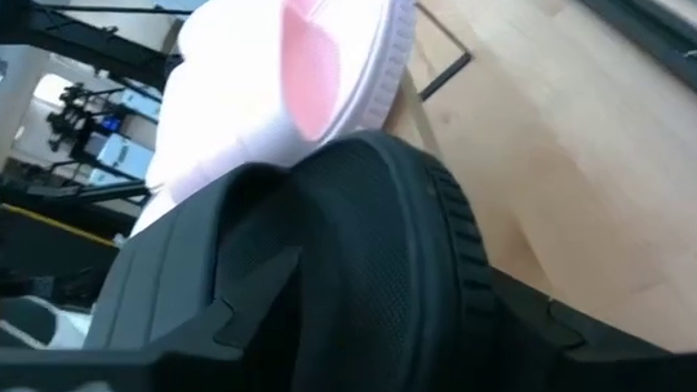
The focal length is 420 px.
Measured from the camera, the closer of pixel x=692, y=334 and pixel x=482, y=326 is pixel x=482, y=326.
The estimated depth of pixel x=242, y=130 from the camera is 16.0 centimetres.
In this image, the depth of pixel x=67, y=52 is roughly 47.5 centimetres.
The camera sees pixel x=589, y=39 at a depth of 27.6 centimetres.
